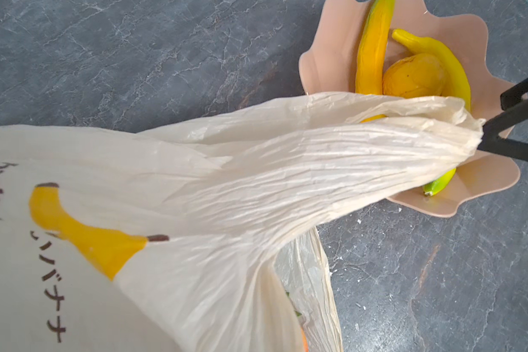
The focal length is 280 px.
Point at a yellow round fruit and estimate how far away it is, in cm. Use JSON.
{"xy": [415, 77], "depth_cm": 32.1}
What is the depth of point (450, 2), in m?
0.433
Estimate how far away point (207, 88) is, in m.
0.317
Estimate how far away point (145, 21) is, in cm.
32.3
